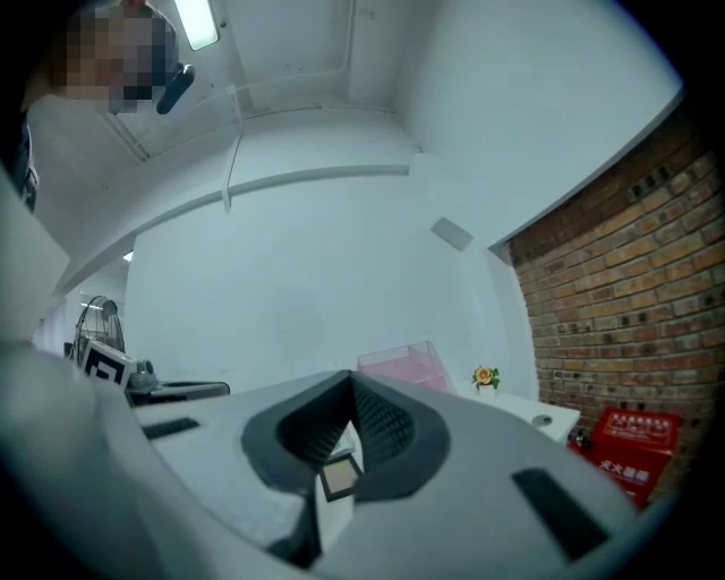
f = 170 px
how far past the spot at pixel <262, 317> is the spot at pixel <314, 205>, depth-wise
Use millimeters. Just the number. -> 166
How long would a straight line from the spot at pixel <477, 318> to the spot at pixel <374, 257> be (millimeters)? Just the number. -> 655
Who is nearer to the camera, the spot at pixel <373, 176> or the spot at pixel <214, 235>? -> spot at pixel <214, 235>
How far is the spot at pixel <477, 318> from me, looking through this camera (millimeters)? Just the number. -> 819
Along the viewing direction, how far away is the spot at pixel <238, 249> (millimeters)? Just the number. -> 807
